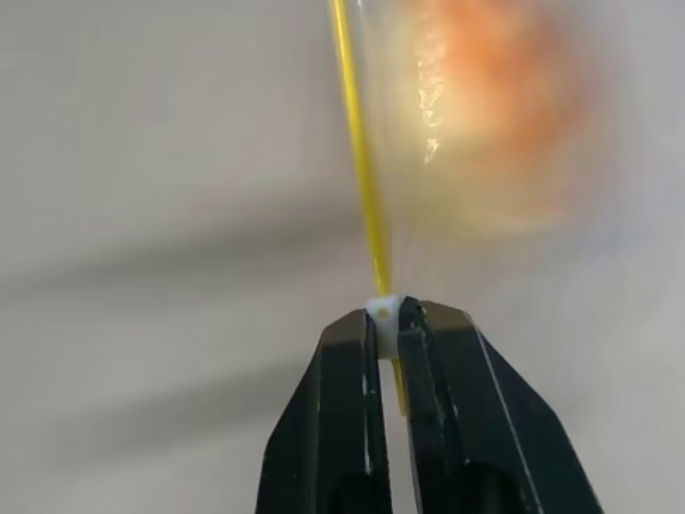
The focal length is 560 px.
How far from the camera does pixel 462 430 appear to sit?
0.213 ft

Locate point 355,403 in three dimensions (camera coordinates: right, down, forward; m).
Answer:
(0.002, 0.019, 0.070)

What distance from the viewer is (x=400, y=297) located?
0.325ft

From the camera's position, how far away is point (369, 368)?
0.077 m

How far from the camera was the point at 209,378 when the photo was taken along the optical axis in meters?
0.150

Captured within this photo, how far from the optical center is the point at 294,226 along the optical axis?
0.570 feet

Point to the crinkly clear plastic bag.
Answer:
(438,120)

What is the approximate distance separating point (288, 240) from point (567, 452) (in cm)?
12.0

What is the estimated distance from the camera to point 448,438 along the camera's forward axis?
0.217ft

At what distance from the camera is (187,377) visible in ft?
0.486

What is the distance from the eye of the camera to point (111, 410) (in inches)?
5.45

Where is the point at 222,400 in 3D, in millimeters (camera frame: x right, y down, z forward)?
(-33, 39, 149)
